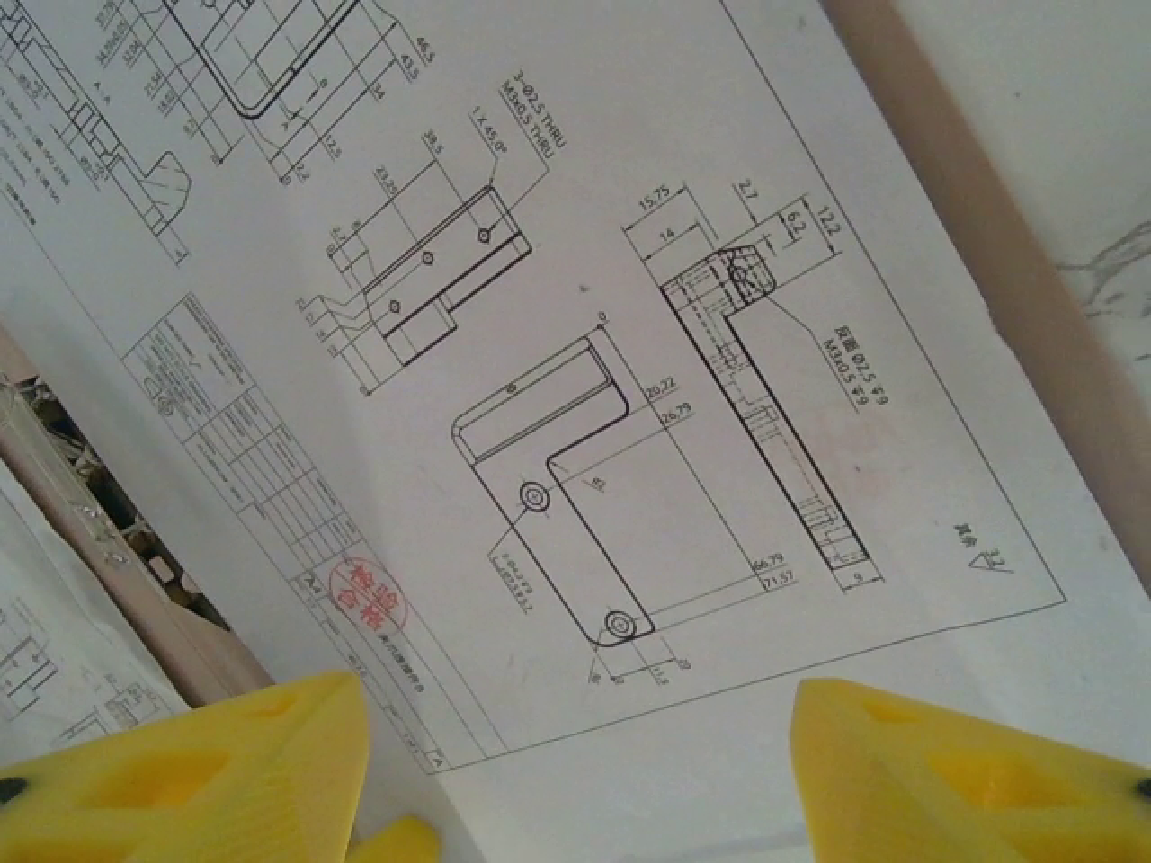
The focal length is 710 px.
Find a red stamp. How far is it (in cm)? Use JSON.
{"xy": [362, 588], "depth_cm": 19.1}
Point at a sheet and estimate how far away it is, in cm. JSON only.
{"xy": [553, 376], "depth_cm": 14.8}
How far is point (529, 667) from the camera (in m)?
0.178
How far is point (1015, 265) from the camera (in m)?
0.110
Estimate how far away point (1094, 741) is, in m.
0.132
